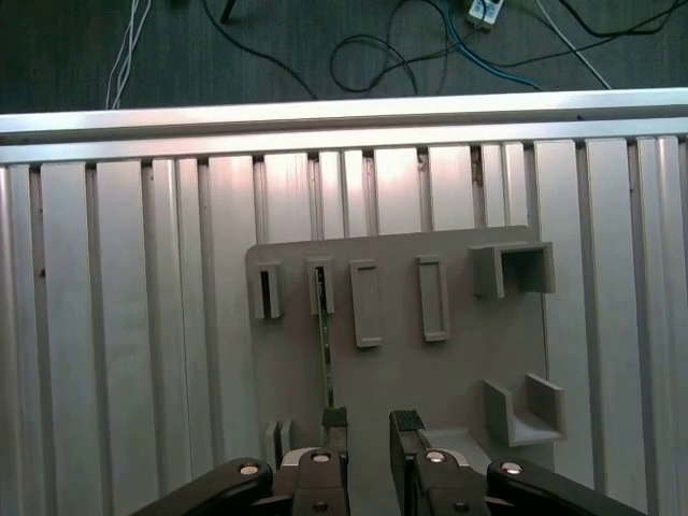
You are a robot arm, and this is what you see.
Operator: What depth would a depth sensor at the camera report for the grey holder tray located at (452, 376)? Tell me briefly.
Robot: The camera is 11.9 inches from the grey holder tray located at (452, 376).
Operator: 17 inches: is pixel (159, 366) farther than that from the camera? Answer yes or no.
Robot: No
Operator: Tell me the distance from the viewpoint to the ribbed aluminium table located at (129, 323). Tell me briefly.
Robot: I'd estimate 11.8 inches.
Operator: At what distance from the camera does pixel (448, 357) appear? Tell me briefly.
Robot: Around 11.9 inches.
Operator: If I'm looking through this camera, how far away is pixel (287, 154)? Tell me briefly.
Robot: Depth: 12.1 inches.
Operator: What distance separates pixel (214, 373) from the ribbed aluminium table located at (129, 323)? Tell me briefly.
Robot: My estimate is 2.8 inches.
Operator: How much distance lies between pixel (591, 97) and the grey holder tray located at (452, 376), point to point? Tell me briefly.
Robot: I get 9.1 inches.
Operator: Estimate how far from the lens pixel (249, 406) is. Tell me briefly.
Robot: 11.9 inches or so.
